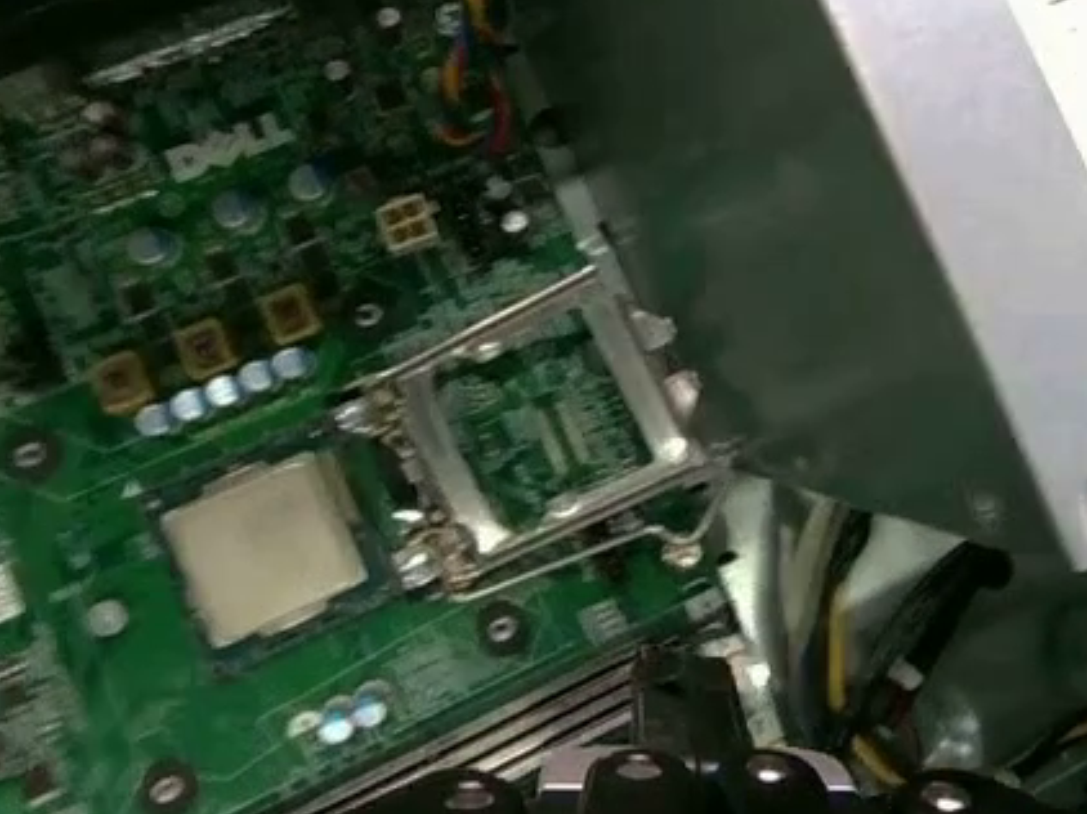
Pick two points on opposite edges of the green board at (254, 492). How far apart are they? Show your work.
Physical span ≈ 16.0 cm
Edges: (98, 77), (360, 771)
Apparent span = √((360 − 98)² + (771 − 77)²) = 742 px
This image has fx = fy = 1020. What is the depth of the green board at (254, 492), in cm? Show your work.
Depth = focal length × physical span ÷ apparent span = 1020 × 16.0 ÷ 742 = 22.0 cm
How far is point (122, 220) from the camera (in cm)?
22.0
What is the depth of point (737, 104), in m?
0.129
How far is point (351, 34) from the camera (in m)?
0.232
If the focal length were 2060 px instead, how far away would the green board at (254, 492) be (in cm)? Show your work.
Depth = focal length × physical span ÷ apparent span = 2060 × 16.0 ÷ 742 = 44.4 cm
